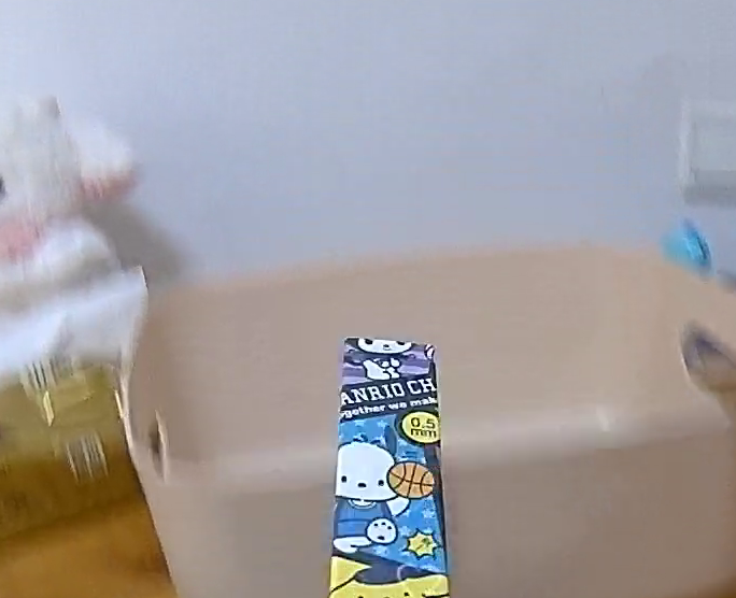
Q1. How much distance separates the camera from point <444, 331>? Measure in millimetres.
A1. 474

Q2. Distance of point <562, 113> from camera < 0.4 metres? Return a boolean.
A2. false

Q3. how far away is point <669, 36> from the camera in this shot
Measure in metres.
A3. 0.693

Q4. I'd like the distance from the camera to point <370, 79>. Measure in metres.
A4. 0.654

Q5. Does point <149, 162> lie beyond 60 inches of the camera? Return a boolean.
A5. false

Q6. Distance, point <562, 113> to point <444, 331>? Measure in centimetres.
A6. 32.1

